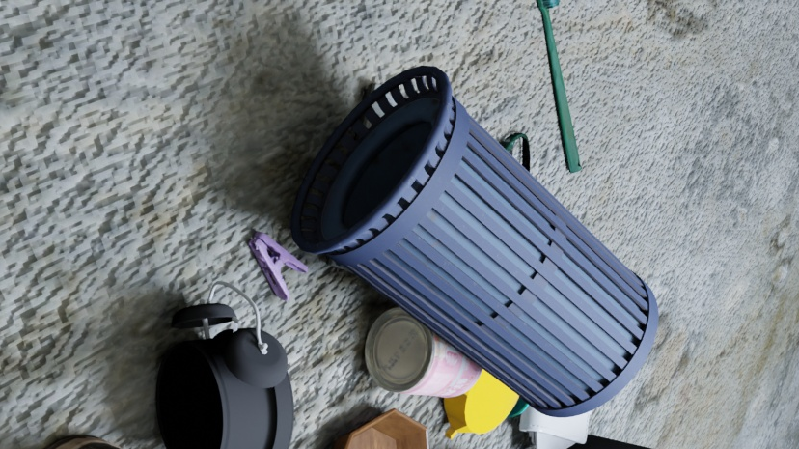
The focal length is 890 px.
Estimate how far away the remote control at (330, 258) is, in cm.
64.2
